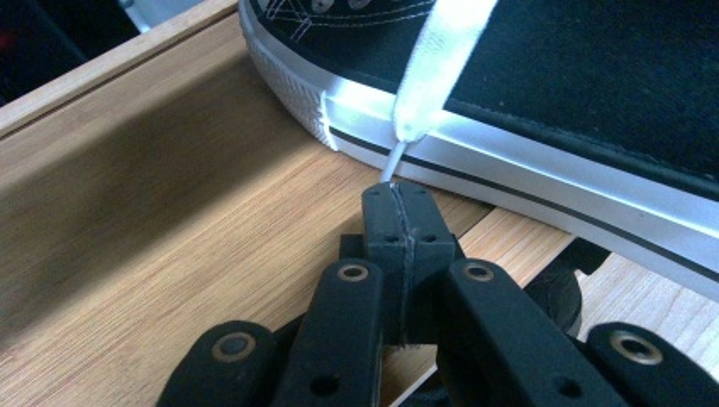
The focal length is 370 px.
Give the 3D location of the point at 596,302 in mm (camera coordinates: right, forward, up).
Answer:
(169, 261, -71)

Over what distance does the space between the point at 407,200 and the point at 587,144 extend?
0.156 ft

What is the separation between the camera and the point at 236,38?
19.2 cm

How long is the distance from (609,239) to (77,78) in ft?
0.804

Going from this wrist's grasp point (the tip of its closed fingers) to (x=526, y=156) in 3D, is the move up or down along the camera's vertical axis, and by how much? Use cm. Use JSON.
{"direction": "up", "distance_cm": 2.0}

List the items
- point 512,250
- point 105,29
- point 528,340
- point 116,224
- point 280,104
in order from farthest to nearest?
point 105,29
point 280,104
point 116,224
point 512,250
point 528,340

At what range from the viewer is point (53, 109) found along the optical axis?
0.183m

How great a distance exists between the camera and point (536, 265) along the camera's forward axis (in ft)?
0.316

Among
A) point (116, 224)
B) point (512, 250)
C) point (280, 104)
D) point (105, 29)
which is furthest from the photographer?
point (105, 29)

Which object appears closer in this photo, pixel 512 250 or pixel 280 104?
pixel 512 250

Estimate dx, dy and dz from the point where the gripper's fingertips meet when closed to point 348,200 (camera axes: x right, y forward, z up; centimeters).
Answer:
(-1.3, 0.9, 0.8)

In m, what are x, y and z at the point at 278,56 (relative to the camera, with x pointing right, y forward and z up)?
(-0.029, 0.132, 0.053)

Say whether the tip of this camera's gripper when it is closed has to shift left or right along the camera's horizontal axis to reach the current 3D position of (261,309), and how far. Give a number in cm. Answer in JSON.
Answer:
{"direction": "left", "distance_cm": 3.8}

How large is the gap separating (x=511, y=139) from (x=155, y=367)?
117mm

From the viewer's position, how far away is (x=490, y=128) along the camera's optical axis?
0.101m

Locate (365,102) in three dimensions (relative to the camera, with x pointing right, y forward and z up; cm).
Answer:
(0.2, 11.4, 3.1)

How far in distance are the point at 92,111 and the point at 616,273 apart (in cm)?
34.7

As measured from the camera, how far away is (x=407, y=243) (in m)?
0.078

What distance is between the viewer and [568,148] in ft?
0.306

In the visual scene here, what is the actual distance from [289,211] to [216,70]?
9.8 centimetres

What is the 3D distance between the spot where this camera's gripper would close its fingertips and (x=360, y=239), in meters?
0.025

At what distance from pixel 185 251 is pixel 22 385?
2.23 inches

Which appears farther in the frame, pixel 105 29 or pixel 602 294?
pixel 105 29

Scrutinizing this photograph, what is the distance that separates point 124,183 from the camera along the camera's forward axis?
0.480 feet

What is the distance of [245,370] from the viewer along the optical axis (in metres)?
0.053

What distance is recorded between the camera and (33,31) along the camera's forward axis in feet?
3.498

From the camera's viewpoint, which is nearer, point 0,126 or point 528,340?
point 528,340
